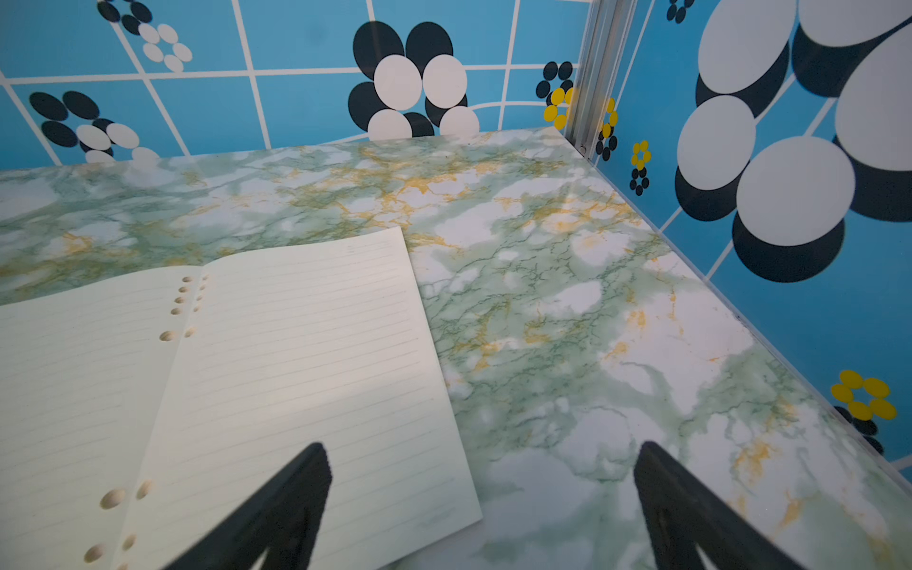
- the notebook lateral side: left
- fingertips to the notebook along approach axis: 7.6cm
